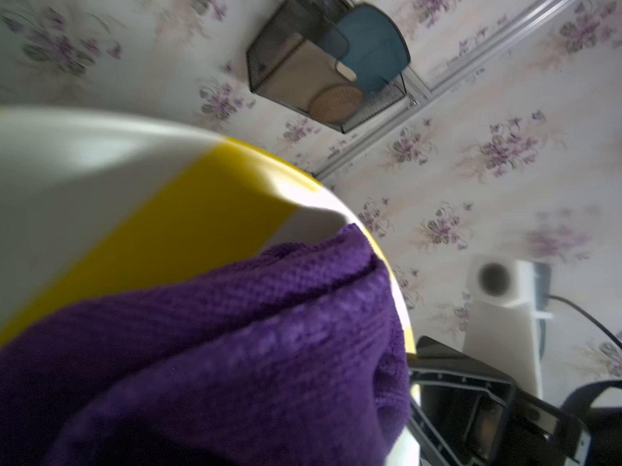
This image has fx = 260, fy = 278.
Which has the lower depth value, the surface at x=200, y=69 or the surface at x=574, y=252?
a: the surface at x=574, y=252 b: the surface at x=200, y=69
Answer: b
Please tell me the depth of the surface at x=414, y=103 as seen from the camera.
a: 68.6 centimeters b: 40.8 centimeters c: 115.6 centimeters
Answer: a
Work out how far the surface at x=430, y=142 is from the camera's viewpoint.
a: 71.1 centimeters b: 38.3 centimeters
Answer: a
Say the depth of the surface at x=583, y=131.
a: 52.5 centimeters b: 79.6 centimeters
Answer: a
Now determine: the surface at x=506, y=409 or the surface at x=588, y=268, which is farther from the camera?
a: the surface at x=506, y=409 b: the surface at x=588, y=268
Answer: b
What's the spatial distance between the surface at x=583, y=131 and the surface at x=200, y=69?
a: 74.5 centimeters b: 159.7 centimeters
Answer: a
